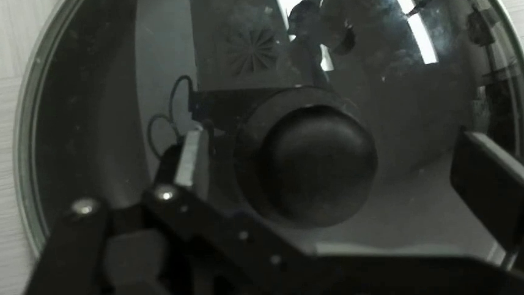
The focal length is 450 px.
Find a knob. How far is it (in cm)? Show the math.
Location: (320, 165)
Edges: (316, 112), (324, 226)
Apparent size = sqrt((324 - 316)^2 + (226 - 112)^2) = 114 px
Real size ≈ 4.4 cm
Depth = focal length * real size / apparent size = 450 * 4.4 / 114 = 17.4 cm
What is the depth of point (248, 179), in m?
0.181
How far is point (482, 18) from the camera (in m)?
0.218
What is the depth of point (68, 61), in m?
0.213
